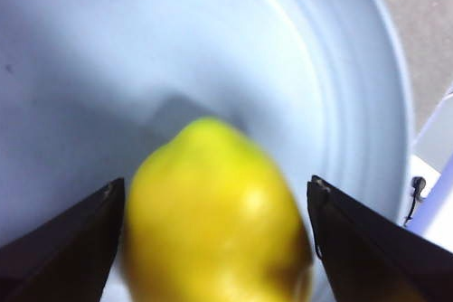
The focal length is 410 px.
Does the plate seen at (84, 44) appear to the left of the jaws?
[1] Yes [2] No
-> 1
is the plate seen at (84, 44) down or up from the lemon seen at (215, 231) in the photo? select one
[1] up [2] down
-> 1
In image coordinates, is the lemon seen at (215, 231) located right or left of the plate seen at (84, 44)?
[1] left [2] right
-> 2
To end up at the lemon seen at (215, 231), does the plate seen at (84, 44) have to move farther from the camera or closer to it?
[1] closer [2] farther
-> 1
